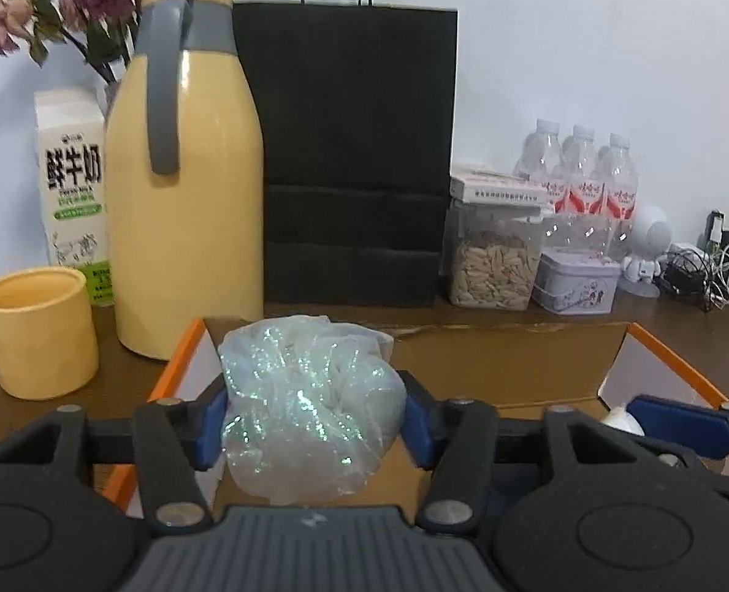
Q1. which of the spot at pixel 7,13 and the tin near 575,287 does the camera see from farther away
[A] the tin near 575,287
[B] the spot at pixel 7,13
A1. A

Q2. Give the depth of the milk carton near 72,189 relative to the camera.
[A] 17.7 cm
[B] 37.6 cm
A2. B

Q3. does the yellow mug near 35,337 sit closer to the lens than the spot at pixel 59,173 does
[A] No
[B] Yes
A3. B

